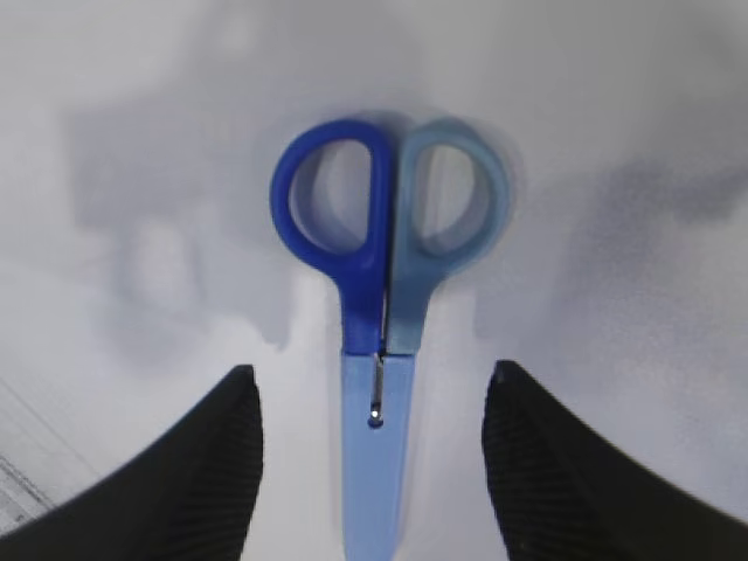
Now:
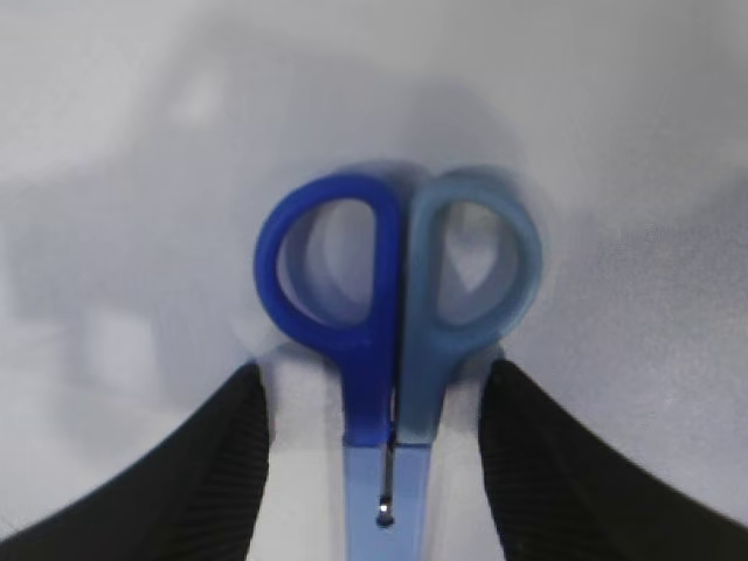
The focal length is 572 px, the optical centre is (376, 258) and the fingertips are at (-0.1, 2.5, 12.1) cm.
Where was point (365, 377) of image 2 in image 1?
[361, 294]
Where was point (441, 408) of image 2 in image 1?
[424, 324]
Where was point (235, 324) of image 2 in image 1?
[253, 250]
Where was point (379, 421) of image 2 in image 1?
[371, 333]
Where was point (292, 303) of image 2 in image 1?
[302, 232]
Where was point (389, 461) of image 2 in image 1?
[379, 371]
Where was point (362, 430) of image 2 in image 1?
[357, 341]
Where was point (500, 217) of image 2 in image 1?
[476, 162]
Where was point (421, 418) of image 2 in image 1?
[407, 332]
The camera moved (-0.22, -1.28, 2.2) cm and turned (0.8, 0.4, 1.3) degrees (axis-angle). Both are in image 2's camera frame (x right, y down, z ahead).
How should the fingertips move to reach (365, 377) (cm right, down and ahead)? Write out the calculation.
Match in image 1: (361, 294)
Lens distortion: small
Without the rotation = (361, 294) rotated by (-0.8, -0.4, -1.3) degrees = (358, 302)
Shift in y = 302 - 377 = -75 px
Pixels from centre = 302 - 258 = 44 px
Depth = (focal length * move down - pixels from centre * move ahead) / shift = (572 * (-1.28) - 44 * 2.2) / (-75) = (-732.16 - 96.8) / (-75) = -828.96 / (-75) = 11.1 cm
Right of the camera = (x - centre x) * depth / focal length = (365 - 376) * 11.1 / 572 = -0.2 cm
Down from the camera = (y - centre y) * depth / focal length = (377 - 258) * 11.1 / 572 = 2.3 cm
From the fingertips = (right, down, depth) - fingertips = (-0.2, 2.3, 11.1) - (-0.1, 2.5, 12.1) = (-0.1, -0.2, -1.0) cm
Would closing now pinch that exact spot? yes
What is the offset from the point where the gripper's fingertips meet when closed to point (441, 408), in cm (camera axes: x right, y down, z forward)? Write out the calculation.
Match in image 1: (424, 324)
Lens distortion: small
Without the rotation = (424, 324) rotated by (-0.8, -0.4, -1.3) degrees = (422, 331)
Shift in y = 331 - 408 = -77 px
Pixels from centre = 331 - 258 = 73 px
Depth = (focal length * move down - pixels from centre * move ahead) / shift = (572 * (-1.28) - 73 * 2.2) / (-77) = (-732.16 - 160.6) / (-77) = -892.76 / (-77) = 11.6 cm
Right of the camera = (x - centre x) * depth / focal length = (441 - 376) * 11.6 / 572 = 1.3 cm
Down from the camera = (y - centre y) * depth / focal length = (408 - 258) * 11.6 / 572 = 3.0 cm
From the fingertips = (right, down, depth) - fingertips = (1.3, 3.0, 11.6) - (-0.1, 2.5, 12.1) = (1.4, 0.5, -0.5) cm
Would closing now pinch that exact spot? yes
